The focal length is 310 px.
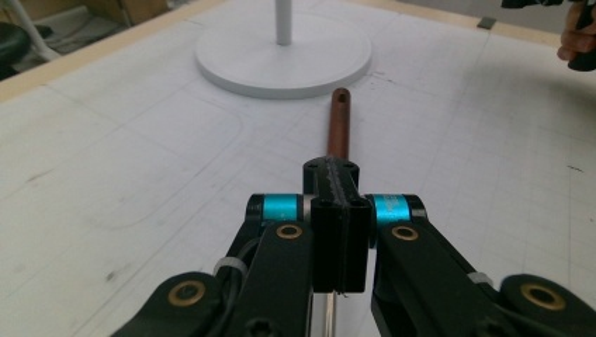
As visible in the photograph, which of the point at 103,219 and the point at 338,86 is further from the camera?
the point at 338,86

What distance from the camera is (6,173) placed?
0.235 metres

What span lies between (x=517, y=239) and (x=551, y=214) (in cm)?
3.9

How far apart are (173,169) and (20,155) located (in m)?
0.131

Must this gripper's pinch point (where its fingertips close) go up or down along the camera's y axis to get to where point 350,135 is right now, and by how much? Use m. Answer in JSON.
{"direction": "up", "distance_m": 0.036}

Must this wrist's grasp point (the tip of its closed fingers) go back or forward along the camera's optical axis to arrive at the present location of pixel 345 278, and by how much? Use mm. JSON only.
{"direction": "back", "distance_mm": 32}

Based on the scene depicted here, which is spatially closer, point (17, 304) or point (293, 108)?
point (17, 304)

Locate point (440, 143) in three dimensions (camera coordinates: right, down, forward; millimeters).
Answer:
(122, -21, 261)

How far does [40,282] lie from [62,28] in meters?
2.416

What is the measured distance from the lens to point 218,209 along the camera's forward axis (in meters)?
0.213

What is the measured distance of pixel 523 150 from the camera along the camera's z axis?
255 millimetres

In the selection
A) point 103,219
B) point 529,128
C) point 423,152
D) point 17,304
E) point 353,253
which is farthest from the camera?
point 529,128

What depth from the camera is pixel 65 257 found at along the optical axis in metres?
0.188

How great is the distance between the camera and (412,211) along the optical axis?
0.082 meters

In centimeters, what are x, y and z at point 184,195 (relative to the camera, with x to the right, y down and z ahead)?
(-8.2, 2.0, 22.1)

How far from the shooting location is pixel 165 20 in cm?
43.8

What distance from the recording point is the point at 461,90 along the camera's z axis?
12.48 inches

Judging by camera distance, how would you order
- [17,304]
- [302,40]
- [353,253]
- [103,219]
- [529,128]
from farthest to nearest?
[302,40] > [529,128] > [103,219] > [17,304] > [353,253]

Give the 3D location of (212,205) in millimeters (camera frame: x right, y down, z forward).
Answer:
(-60, 26, 215)

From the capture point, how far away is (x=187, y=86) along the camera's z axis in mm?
319

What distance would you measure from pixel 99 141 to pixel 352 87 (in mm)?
242

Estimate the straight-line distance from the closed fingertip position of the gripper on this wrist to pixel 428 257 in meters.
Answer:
0.054

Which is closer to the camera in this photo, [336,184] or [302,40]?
[336,184]

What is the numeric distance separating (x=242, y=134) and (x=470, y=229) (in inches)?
7.47

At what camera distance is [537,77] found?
13.23 inches

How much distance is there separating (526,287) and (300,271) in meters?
0.042

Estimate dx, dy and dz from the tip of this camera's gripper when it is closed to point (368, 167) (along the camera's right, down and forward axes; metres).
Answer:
(0.046, -0.008, 0.127)
